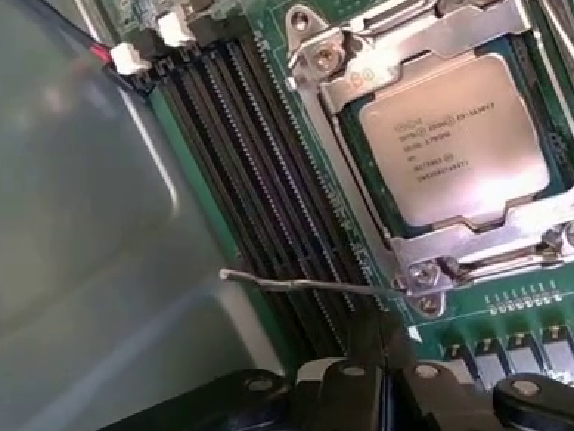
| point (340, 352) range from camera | 20.4 centimeters |
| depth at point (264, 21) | 17.0 centimeters |
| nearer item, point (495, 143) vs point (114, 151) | point (495, 143) |
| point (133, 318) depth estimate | 17.4 centimeters |
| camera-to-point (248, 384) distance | 11.0 centimeters |
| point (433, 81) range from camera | 14.8 centimeters |
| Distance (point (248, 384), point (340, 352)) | 9.9 centimeters |
